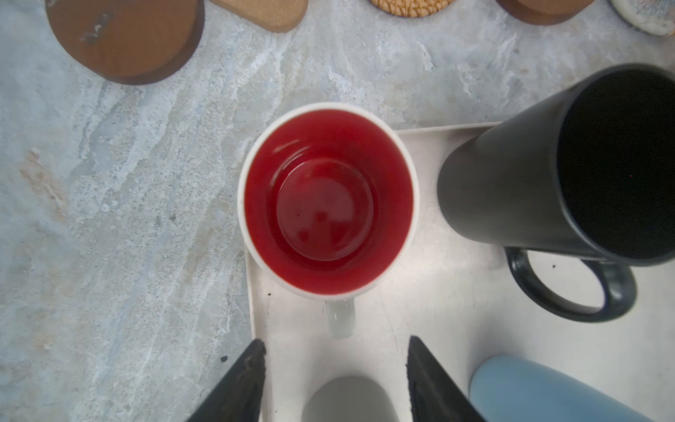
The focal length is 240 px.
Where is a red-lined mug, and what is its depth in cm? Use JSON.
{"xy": [329, 192], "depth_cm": 18.7}
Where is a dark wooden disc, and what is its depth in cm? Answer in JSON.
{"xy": [134, 40], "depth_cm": 17.5}
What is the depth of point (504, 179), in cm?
12.1
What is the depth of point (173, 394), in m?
0.184
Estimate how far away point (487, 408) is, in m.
0.171
